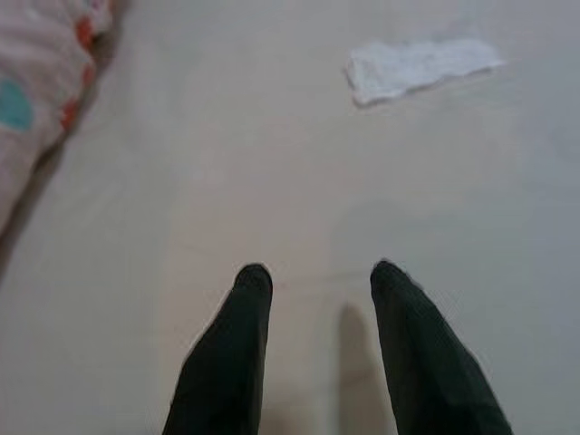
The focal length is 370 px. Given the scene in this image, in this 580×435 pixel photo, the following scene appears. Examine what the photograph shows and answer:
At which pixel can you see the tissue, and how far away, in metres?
(417,68), 0.232 metres

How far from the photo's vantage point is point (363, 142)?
0.200m

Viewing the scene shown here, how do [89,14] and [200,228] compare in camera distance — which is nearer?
[200,228]

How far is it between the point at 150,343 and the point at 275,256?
6.3 centimetres

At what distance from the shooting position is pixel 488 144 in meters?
0.181

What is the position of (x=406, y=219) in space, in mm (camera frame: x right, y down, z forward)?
(50, 1, 163)

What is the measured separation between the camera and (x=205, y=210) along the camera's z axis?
0.194 metres

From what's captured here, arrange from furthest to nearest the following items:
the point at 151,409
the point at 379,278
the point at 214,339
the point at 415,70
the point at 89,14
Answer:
the point at 89,14, the point at 415,70, the point at 151,409, the point at 379,278, the point at 214,339

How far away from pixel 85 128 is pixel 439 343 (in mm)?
284

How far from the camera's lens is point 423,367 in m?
0.065

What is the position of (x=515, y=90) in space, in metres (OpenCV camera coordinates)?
(0.122, -0.069, 0.203)

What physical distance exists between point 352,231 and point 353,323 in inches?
1.66

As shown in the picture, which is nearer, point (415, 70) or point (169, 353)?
point (169, 353)

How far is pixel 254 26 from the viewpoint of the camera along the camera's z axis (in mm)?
318

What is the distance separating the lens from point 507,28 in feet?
0.789

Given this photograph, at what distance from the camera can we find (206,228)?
0.610ft

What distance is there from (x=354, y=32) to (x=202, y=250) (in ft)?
0.668

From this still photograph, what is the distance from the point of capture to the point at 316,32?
28.9cm
